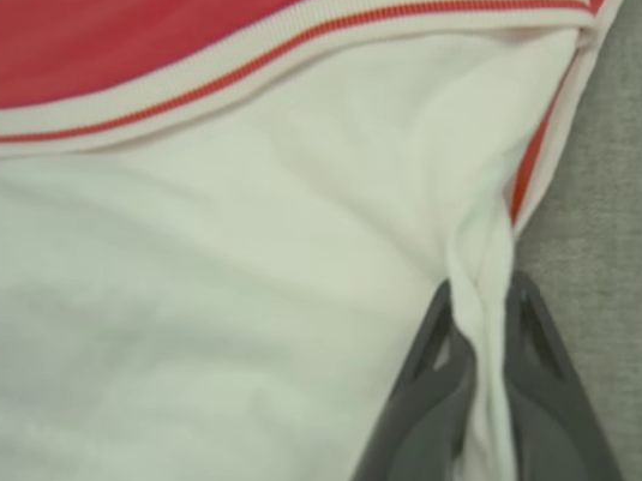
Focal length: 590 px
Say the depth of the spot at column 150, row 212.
~129 mm

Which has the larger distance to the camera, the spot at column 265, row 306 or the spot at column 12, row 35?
The spot at column 12, row 35

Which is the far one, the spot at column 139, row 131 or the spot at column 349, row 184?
The spot at column 139, row 131

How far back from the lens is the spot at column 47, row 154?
~146 mm

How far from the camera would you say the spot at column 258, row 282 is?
~112 mm

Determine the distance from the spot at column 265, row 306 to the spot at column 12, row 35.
~116 mm

